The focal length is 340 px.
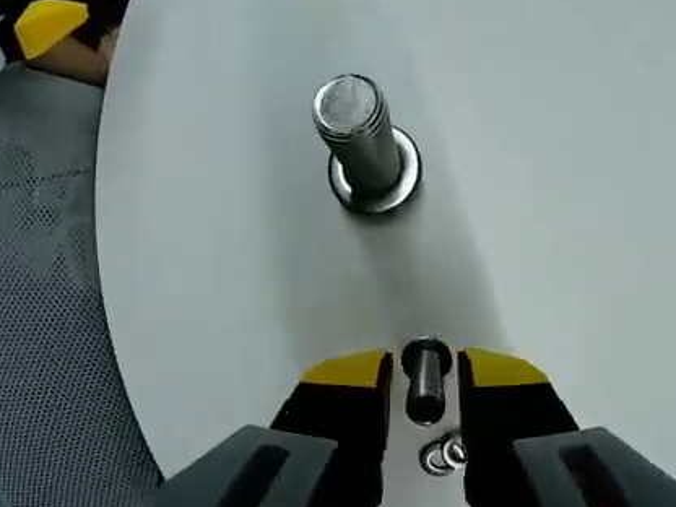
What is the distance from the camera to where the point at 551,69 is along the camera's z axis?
126mm

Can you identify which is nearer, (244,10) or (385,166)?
(385,166)

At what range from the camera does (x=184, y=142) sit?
0.176 m

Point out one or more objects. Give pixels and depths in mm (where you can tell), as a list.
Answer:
- grey mesh chair [8, 301]
- white table [603, 106]: 117 mm
- small metal washer [434, 459]: 129 mm
- threaded stud [363, 134]: 79 mm

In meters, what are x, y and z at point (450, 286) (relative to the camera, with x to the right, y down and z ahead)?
(0.045, 0.014, 0.133)

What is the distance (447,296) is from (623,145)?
112 mm

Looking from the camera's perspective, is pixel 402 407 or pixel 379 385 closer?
pixel 379 385

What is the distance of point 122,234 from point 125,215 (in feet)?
0.039

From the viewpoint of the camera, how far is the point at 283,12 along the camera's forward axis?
169 mm

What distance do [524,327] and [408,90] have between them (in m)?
0.118

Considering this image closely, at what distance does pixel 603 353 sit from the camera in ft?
0.368

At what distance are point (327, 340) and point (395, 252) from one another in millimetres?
48

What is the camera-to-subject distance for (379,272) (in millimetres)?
141

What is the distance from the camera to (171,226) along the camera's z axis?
6.78 inches

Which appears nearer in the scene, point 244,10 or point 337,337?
point 337,337

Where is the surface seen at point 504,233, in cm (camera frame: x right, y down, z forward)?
(6.7, -0.7, 12.8)

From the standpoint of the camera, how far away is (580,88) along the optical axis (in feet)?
0.397

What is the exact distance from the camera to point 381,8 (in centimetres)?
15.2
